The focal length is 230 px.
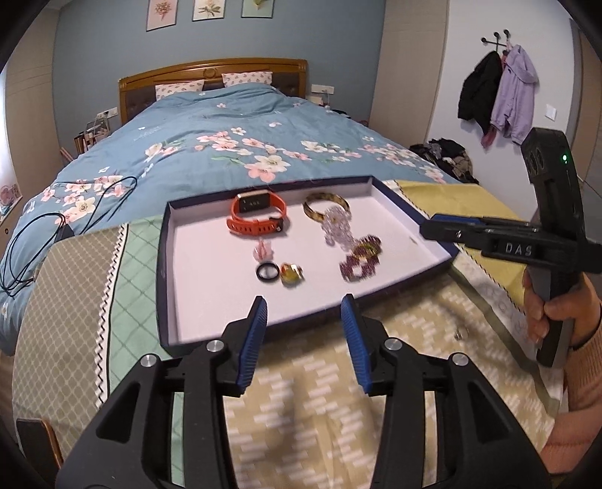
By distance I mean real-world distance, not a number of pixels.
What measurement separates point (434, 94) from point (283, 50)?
1447 mm

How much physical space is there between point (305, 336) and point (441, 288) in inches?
6.26

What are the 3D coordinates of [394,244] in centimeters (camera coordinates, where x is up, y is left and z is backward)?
(-0.3, -11.1, -26.8)

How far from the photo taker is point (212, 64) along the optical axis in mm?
1490

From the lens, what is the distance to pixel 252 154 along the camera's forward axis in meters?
0.58

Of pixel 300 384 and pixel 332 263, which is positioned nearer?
pixel 300 384

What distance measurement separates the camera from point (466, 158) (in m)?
1.35

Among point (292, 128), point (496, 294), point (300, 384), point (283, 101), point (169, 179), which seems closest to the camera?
point (300, 384)

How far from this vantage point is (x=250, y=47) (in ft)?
5.03

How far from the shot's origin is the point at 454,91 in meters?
1.29

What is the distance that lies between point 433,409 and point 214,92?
2.07m

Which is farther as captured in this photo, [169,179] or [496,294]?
[169,179]

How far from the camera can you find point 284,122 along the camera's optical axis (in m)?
1.08

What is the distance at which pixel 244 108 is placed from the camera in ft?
4.43

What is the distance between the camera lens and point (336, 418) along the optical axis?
0.401ft

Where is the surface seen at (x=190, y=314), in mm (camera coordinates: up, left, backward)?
(-61, 95, -171)

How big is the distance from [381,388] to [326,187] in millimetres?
290

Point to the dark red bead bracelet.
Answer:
(360, 260)
